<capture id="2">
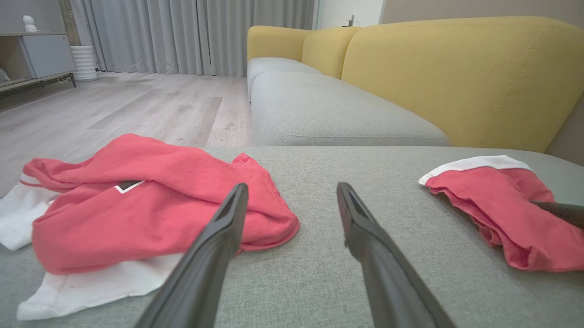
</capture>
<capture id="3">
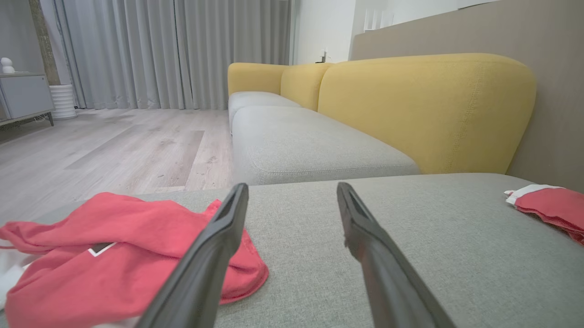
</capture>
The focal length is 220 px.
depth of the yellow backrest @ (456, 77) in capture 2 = 69.5 cm
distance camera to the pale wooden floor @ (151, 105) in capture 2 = 178.9 cm
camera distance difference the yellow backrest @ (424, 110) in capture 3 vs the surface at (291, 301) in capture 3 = 54.9 cm
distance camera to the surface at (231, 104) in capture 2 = 195.9 cm
